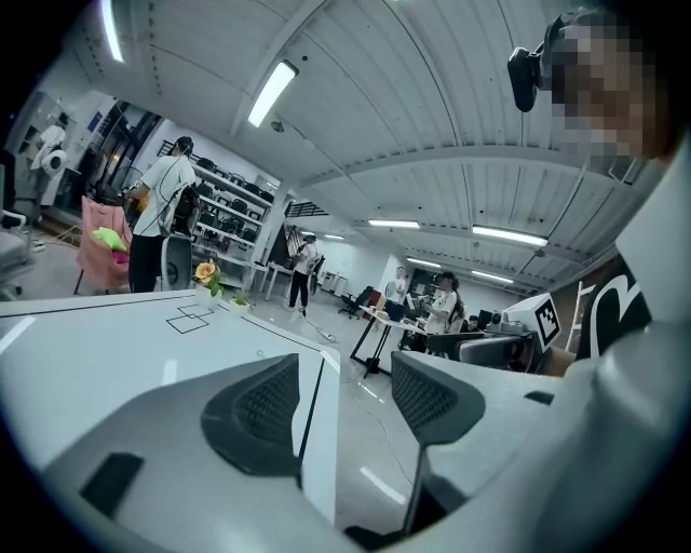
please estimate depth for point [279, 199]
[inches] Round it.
139
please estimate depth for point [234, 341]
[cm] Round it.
36
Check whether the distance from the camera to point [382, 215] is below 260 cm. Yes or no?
no
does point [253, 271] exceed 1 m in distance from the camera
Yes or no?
yes
